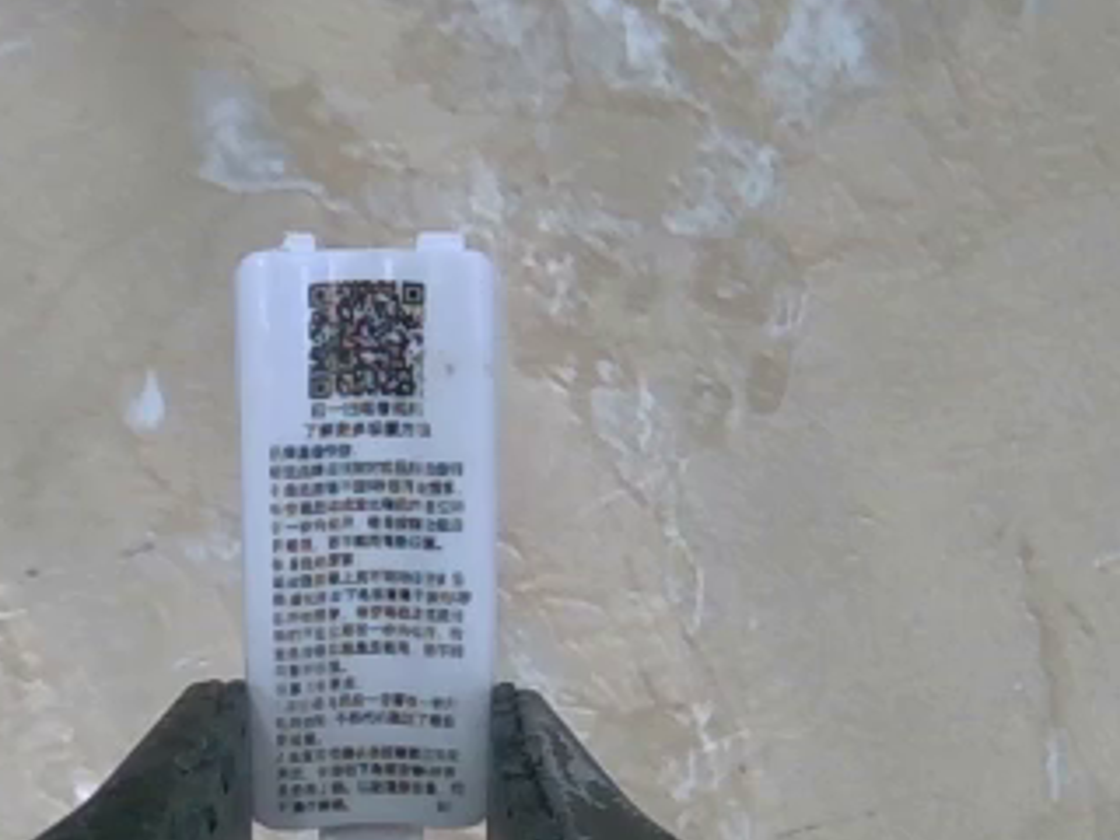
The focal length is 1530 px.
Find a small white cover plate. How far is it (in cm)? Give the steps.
Location: (369, 519)
Opposite edges: (246, 556), (495, 556)
Apparent span = 495 - 246 = 249 px
True span ≈ 2.3 cm
Depth = focal length * true span / apparent span = 1530 * 2.3 / 249 = 14.1 cm
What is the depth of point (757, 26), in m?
0.257
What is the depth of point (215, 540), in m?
0.263
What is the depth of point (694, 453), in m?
0.260
